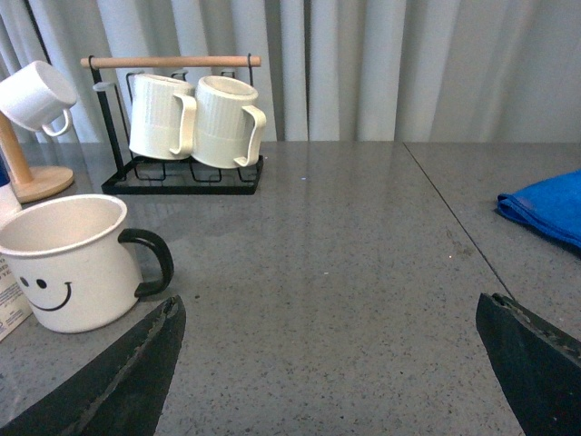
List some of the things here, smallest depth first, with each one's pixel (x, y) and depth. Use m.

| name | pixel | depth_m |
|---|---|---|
| white mug | [77, 270] | 0.268 |
| blue cloth | [552, 206] | 0.422 |
| white mug | [229, 128] | 0.451 |
| white mug | [163, 112] | 0.454 |
| white mug | [36, 94] | 0.469 |
| wooden mug stand | [29, 184] | 0.544 |
| black wire rack | [141, 174] | 0.585 |

